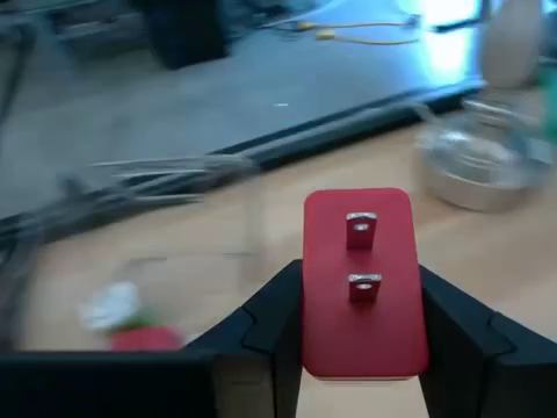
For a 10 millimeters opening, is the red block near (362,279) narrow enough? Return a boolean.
false

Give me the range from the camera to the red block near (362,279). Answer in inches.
3.1 inches

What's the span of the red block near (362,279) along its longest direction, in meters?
0.045 meters

